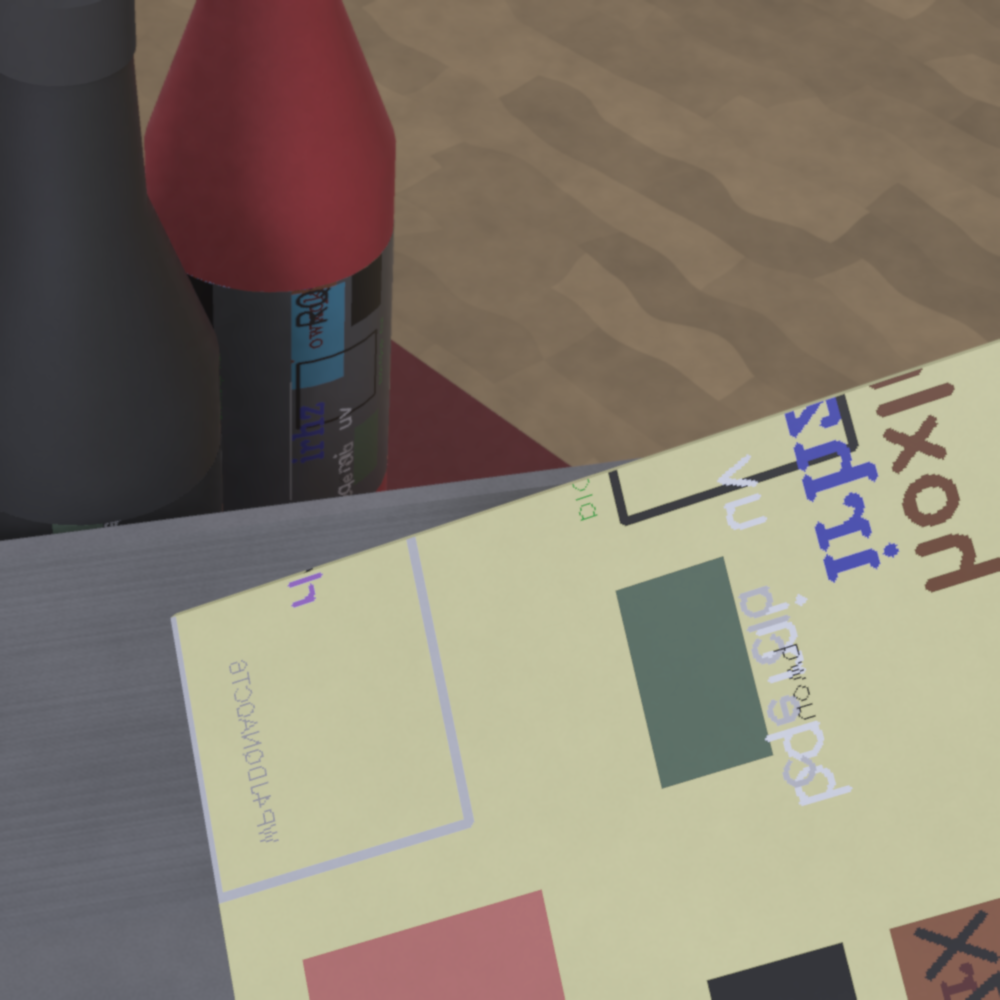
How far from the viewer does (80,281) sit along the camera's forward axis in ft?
1.88

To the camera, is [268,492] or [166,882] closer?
[166,882]

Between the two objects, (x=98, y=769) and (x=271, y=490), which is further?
(x=271, y=490)

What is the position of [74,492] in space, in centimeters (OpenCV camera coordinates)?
(-8.9, -0.2, 59.2)

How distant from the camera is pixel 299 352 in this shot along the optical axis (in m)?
0.68

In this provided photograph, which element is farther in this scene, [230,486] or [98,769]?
[230,486]

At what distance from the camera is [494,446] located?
0.81 metres

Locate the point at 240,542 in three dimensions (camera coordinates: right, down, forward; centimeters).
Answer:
(-5.5, 0.9, 59.6)

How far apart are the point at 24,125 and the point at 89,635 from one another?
113 mm

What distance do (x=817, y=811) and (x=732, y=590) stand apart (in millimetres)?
38

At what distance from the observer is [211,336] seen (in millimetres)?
606

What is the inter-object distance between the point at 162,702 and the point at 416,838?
7.26 inches

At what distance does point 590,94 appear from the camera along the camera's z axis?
2.47 meters

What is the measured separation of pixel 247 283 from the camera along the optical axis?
664 millimetres

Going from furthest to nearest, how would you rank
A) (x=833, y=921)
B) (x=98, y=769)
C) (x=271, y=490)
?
(x=271, y=490), (x=98, y=769), (x=833, y=921)

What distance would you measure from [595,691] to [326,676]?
0.152ft

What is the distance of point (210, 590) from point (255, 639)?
13.8 cm

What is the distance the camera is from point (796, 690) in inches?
16.99

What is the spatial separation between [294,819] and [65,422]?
155 mm

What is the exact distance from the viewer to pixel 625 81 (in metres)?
2.49

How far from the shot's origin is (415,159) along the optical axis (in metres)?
2.38

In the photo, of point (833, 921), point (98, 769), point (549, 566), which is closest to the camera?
point (833, 921)

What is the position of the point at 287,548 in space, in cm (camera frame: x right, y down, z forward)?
(-4.5, 1.0, 60.0)
